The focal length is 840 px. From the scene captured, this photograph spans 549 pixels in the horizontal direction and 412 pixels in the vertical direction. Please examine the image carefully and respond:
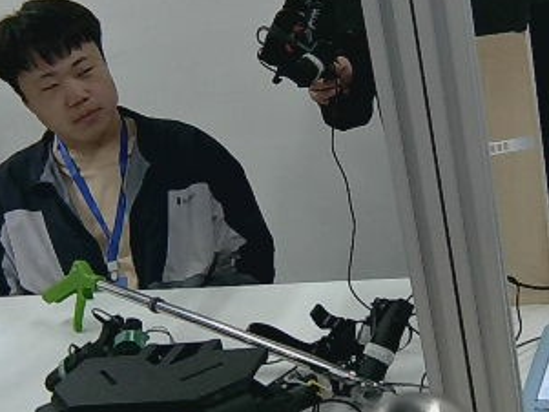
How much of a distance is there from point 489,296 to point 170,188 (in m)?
1.183

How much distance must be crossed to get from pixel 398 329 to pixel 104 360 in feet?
1.201

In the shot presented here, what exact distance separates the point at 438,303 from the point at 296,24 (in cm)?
69.2

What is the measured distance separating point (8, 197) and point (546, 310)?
1104 mm

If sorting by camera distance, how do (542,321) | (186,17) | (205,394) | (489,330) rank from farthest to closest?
(186,17), (542,321), (205,394), (489,330)

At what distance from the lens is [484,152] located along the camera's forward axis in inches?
20.60

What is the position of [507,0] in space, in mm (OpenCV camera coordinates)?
(296, -261, 1054)

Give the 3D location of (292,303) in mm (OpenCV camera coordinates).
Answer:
(30, 160, 1380)

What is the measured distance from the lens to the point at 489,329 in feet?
1.832

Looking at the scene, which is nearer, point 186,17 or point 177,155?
point 177,155

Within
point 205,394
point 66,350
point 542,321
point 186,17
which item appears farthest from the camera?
point 186,17

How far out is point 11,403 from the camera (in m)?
1.282

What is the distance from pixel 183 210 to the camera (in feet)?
5.488

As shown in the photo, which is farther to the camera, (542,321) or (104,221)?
(104,221)

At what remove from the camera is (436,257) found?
55.0 centimetres

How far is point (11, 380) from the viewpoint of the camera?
53.44 inches

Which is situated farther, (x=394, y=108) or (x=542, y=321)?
(x=542, y=321)

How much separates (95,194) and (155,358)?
698 millimetres

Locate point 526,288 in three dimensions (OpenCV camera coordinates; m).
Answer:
(0.365, 0.120, 1.195)

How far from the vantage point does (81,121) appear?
157.7cm

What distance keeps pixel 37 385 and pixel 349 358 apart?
515mm

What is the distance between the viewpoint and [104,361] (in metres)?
1.062

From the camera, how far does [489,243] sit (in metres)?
0.536
